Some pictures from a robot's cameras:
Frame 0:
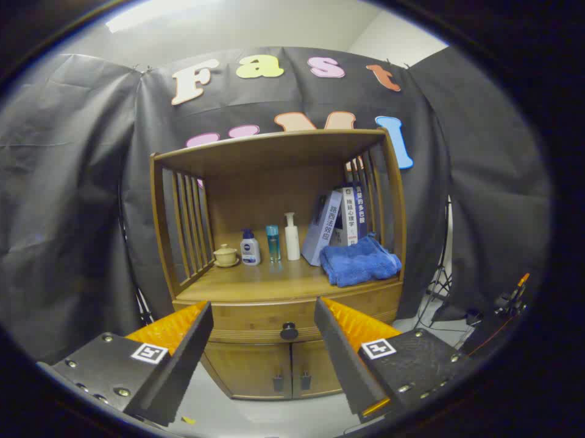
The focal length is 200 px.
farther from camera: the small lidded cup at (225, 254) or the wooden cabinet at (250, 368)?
the small lidded cup
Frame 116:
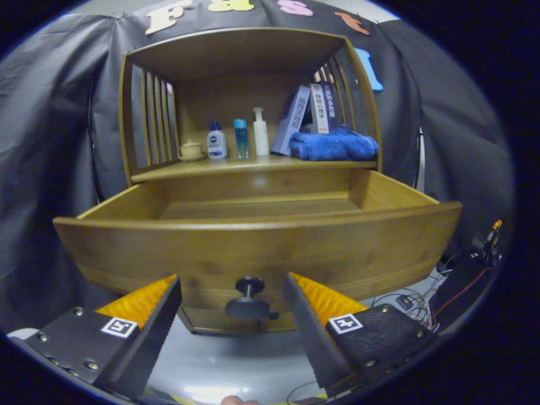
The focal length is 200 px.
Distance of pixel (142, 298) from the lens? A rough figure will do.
approximately 0.09m
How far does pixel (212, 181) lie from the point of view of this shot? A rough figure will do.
approximately 0.46m
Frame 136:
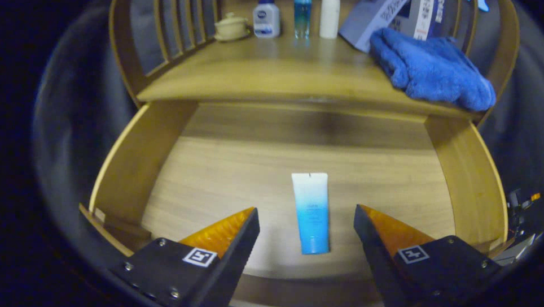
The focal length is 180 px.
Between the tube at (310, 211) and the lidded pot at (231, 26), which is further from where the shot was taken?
the lidded pot
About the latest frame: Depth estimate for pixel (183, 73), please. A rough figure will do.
approximately 0.26m
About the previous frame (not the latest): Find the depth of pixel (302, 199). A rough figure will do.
approximately 0.50m
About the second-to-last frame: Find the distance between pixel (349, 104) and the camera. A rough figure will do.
approximately 0.42m
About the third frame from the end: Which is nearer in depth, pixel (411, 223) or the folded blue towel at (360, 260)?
the folded blue towel at (360, 260)
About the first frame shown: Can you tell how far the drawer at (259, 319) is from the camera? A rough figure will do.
approximately 0.38m
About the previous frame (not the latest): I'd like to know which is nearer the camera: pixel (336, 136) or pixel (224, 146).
pixel (336, 136)
